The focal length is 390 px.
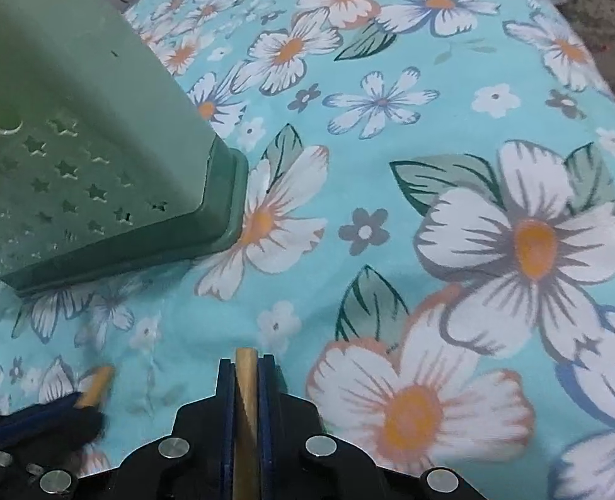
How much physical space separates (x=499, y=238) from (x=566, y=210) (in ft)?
0.083

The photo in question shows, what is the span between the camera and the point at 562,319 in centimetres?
8.8

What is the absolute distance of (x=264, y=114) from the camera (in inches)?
7.12

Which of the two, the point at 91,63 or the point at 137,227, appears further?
the point at 137,227

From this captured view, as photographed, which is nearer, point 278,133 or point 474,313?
point 474,313

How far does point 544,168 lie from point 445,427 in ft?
0.283

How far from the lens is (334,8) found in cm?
20.2

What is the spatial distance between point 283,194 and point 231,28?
0.176 meters

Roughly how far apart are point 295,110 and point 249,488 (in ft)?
0.502

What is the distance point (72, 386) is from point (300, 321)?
0.372ft

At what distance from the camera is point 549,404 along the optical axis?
80mm

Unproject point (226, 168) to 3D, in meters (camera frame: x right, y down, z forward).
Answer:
(-0.035, -0.036, 0.165)

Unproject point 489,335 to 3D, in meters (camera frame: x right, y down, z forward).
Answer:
(0.050, 0.022, 0.096)

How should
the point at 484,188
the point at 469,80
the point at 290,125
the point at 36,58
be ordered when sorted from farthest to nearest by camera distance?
1. the point at 290,125
2. the point at 469,80
3. the point at 484,188
4. the point at 36,58

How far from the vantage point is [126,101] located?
10.8 centimetres

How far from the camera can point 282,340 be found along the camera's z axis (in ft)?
0.394

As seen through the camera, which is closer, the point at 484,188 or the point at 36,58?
the point at 36,58

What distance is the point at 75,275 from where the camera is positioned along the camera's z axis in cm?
17.8

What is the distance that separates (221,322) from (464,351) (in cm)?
8.1

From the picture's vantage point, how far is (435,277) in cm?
11.0

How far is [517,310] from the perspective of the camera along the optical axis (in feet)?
0.313

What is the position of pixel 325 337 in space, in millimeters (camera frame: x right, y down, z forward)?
(6, 26, 115)

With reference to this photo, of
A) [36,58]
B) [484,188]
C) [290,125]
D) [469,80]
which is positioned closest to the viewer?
[36,58]
